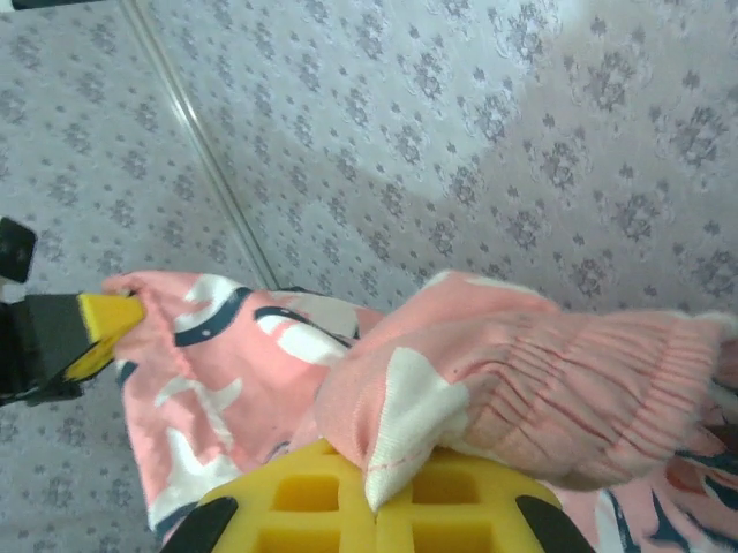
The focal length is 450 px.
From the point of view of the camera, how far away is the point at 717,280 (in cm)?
41.4

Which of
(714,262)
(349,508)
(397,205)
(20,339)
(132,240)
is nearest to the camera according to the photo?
(349,508)

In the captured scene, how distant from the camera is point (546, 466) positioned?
2.92 inches

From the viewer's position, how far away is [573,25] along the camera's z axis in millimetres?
385

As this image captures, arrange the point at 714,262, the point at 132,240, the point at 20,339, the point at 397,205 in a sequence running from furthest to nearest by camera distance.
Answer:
the point at 132,240
the point at 397,205
the point at 714,262
the point at 20,339

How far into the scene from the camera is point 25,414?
0.636 m

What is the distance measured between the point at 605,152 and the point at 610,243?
3.75 inches

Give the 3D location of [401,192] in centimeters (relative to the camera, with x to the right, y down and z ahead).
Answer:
(4.2, -11.2, 60.2)

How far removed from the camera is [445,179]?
1.791 ft

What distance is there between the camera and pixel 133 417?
0.935 feet

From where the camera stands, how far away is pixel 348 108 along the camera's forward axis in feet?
1.929

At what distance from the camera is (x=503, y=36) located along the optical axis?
42.5cm

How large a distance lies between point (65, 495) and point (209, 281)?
0.569 m

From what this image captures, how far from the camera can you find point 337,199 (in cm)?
69.0

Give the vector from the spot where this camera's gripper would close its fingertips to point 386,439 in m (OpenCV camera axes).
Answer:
(0.001, -0.011, -0.026)

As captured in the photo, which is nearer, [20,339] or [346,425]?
[346,425]

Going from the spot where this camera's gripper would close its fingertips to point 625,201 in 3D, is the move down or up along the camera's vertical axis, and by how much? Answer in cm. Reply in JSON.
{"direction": "up", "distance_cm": 10.9}

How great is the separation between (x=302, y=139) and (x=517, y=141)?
13.13 inches

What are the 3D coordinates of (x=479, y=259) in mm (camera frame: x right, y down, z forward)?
(139, -22, 576)

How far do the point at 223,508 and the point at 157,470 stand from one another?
243 millimetres

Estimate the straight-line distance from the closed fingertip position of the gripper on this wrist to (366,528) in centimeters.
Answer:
3.7

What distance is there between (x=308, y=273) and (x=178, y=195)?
0.266 meters

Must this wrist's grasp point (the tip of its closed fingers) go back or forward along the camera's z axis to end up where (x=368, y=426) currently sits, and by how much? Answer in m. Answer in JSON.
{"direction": "back", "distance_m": 0.022}

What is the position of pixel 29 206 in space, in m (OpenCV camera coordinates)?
(-0.482, -0.099, 0.629)

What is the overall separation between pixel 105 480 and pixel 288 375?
60.6 centimetres

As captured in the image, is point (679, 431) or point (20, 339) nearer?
point (679, 431)

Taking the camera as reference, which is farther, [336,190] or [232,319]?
[336,190]
